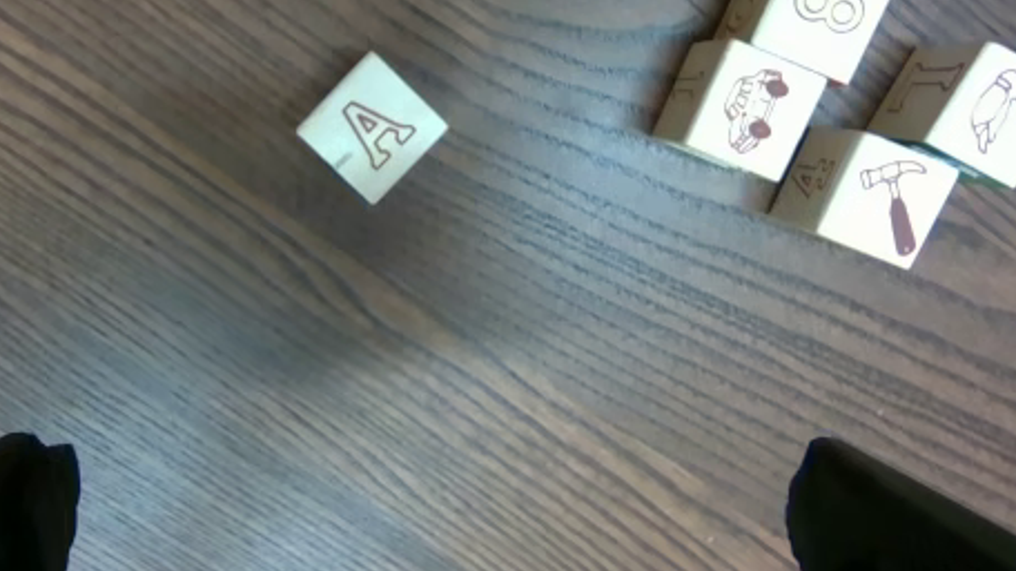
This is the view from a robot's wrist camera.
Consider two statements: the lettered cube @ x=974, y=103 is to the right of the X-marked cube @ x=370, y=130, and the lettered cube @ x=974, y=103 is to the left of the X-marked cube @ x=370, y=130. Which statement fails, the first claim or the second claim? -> the second claim
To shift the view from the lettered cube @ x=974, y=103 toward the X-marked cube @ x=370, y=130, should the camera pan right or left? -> left
